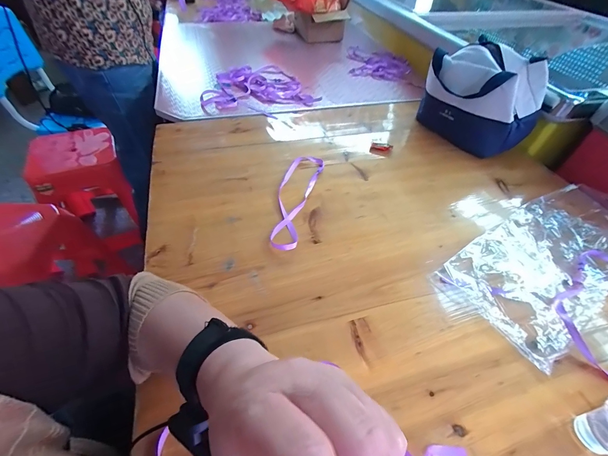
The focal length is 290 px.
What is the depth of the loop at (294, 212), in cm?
52.8
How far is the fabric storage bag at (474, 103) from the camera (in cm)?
65.0
